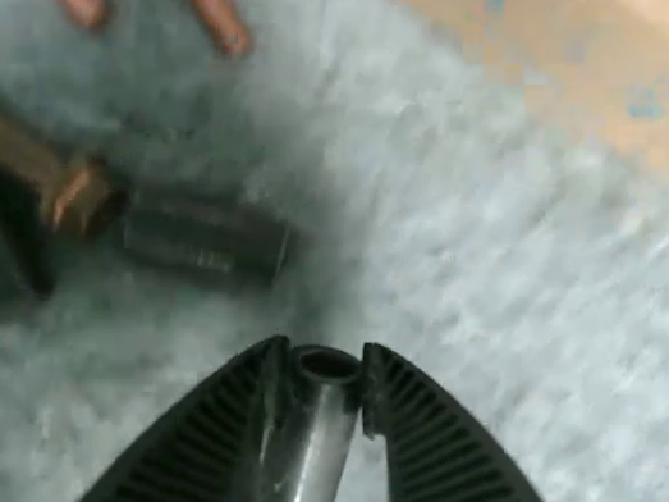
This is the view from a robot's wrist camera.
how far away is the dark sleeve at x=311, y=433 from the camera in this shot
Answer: ~119 mm.
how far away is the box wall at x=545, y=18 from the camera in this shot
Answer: ~128 mm.
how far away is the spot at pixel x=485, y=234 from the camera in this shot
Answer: ~155 mm.
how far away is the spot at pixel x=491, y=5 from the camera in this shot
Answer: ~134 mm.
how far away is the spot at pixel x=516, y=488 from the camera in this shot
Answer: ~84 mm.
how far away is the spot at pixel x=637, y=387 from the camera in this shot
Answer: ~160 mm.
